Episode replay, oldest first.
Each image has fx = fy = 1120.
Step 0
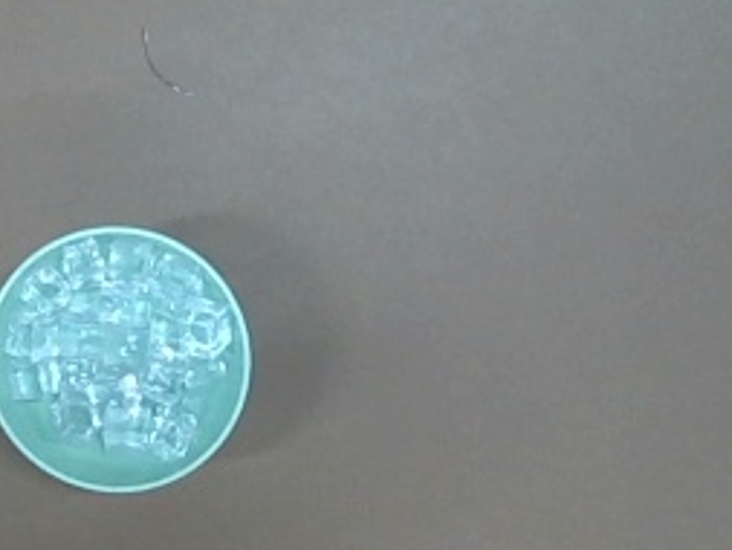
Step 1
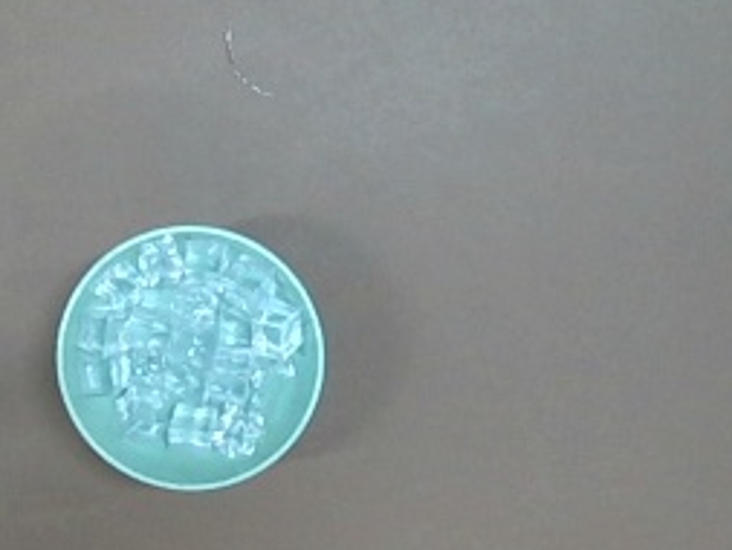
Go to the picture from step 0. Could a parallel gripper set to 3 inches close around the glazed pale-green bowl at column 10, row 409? No.
